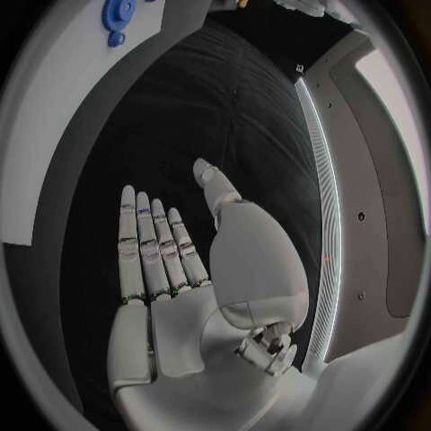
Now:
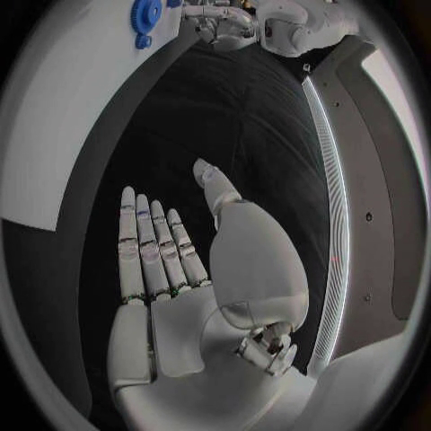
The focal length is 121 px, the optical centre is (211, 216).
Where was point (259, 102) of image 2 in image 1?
[251, 102]
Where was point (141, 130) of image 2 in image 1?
[128, 131]
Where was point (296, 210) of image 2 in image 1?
[288, 212]
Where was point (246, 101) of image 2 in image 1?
[237, 100]
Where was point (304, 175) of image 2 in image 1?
[297, 176]
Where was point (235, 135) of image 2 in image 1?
[225, 135]
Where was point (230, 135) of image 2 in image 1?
[220, 135]
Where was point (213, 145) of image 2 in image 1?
[202, 146]
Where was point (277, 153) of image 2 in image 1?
[269, 153]
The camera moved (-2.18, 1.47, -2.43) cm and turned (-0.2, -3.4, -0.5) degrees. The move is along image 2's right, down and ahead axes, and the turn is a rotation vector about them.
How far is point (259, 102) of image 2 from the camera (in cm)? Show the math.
In image 1: (251, 102)
Lens distortion: too large to triangulate
Estimated depth ≈ 91.1 cm
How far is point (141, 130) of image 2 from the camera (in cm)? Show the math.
In image 1: (128, 131)
Lens distortion: too large to triangulate
Estimated depth ≈ 56.3 cm
